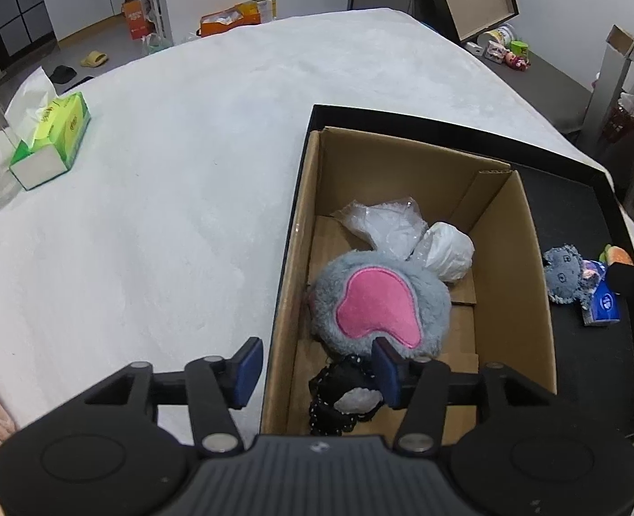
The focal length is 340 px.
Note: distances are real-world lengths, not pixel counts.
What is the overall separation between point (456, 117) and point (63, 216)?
1.731 feet

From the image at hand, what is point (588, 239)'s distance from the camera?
0.31 meters

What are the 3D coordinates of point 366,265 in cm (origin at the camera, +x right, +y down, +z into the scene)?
(2.9, 0.4, 19.3)

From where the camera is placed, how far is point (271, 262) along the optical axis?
0.928 feet

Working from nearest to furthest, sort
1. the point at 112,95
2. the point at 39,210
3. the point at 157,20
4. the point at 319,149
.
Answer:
the point at 319,149 → the point at 39,210 → the point at 112,95 → the point at 157,20

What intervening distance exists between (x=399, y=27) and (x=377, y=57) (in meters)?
0.17

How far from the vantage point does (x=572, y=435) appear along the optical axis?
0.05 m

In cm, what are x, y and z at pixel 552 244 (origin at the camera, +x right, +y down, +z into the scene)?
(26.3, -1.6, 30.7)

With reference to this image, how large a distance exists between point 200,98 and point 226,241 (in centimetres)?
25.8

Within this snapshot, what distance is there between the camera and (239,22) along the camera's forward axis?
1.05 metres

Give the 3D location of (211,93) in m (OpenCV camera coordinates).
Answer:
(-0.151, -0.234, 0.420)

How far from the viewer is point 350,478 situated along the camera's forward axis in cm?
4.9

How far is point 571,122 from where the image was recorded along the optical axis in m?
0.51

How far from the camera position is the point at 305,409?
21.5 centimetres

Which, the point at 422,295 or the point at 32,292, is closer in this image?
the point at 422,295

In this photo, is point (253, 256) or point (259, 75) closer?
point (253, 256)

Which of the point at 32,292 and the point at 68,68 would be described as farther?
the point at 68,68

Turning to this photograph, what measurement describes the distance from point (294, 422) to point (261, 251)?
5.74 inches

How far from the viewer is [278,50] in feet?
1.60

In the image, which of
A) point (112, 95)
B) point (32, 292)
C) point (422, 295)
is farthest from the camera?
point (112, 95)

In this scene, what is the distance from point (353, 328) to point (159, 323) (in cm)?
16.3

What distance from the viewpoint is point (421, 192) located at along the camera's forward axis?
0.823 ft

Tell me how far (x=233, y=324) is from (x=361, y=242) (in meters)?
0.12
